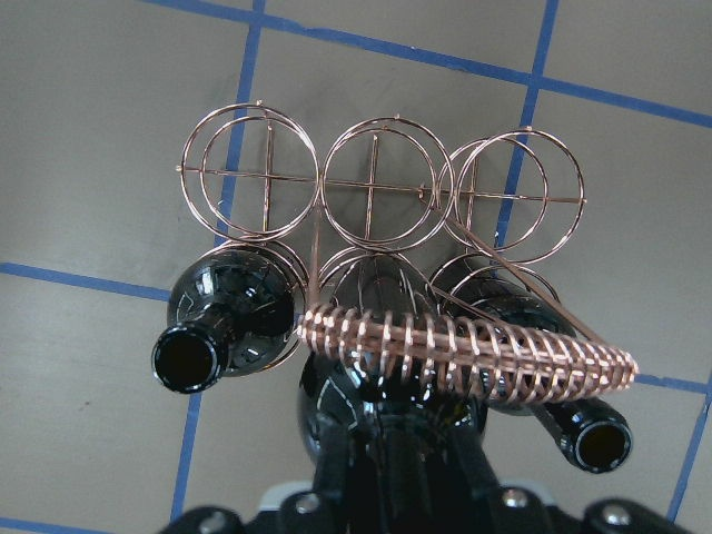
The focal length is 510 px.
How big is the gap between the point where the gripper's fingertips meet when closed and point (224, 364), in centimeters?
7.8

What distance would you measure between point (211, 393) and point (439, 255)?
237mm

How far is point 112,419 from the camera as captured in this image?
0.457 meters

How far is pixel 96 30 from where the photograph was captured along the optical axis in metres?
0.405

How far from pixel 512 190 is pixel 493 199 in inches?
0.71

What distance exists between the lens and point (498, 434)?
481 millimetres

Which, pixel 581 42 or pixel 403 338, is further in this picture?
pixel 581 42

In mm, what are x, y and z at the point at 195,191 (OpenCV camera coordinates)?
(-140, -60, 430)

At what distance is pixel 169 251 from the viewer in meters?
0.437

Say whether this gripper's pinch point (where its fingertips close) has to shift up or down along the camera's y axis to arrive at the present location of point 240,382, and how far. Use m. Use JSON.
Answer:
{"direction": "down", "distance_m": 0.046}

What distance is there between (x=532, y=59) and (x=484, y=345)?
36.6cm

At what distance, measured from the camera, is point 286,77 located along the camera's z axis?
0.419m

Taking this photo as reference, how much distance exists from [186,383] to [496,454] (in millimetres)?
373

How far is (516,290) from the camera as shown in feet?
1.116

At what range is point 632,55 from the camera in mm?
433

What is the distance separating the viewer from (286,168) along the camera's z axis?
43.0 centimetres

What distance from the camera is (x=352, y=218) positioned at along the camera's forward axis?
441mm

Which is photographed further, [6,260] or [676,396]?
[676,396]

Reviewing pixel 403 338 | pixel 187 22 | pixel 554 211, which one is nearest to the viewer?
pixel 403 338

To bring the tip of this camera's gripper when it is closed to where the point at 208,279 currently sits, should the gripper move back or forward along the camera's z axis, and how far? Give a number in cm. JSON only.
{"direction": "forward", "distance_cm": 11.6}

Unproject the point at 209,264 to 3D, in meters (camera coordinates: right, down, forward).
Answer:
(-0.084, 0.000, 0.284)

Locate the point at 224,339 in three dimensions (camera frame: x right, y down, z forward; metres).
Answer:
(-0.055, 0.030, 0.203)

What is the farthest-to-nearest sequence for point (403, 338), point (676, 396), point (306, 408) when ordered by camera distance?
point (676, 396), point (306, 408), point (403, 338)

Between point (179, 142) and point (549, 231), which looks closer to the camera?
point (179, 142)

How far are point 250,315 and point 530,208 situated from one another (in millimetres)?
283

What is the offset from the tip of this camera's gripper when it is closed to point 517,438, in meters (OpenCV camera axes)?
(0.135, 0.105, 0.324)

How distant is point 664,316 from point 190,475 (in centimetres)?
45.9
